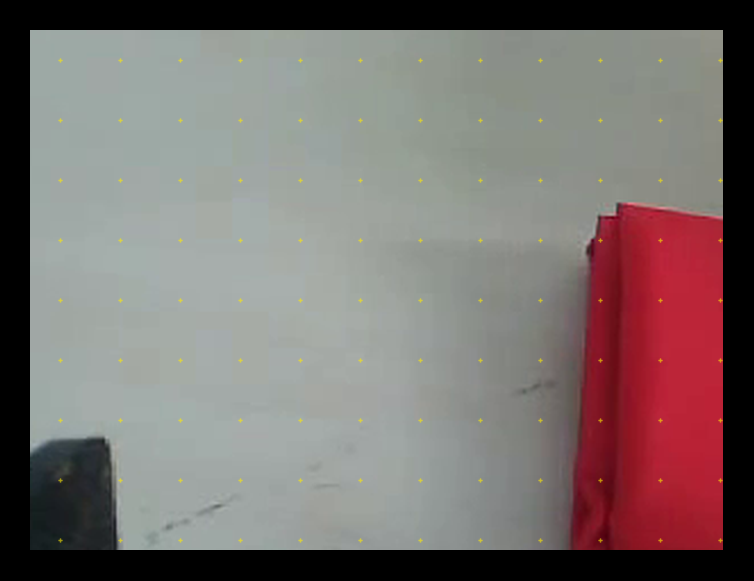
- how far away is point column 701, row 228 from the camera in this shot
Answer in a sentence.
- It's 39.7cm away.
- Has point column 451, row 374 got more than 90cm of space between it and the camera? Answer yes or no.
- no
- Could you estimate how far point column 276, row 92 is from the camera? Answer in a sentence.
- Its depth is about 54.4cm.
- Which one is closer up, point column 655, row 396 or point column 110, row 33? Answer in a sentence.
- Point column 655, row 396 is closer to the camera.
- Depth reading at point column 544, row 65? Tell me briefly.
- Roughly 57.5cm.
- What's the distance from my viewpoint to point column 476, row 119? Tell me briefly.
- 52.9cm, roughly.
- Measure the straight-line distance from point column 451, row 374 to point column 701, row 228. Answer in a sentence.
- They're about 10.5cm apart.
